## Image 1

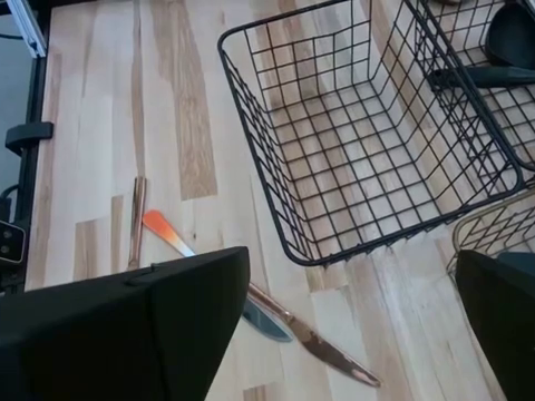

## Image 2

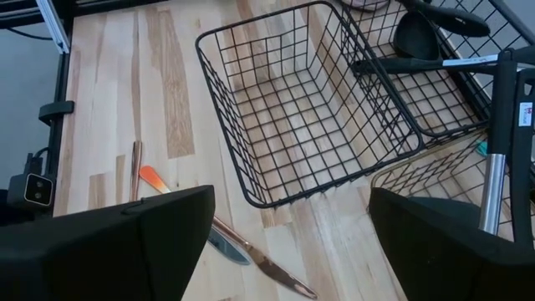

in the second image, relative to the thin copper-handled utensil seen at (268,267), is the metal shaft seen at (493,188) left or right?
right

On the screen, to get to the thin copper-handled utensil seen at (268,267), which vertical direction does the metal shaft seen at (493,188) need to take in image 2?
down

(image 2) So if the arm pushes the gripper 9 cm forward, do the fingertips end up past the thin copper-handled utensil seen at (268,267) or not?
no

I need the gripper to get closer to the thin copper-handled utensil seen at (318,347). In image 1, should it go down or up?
down

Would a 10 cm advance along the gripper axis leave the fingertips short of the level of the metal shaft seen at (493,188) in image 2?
yes

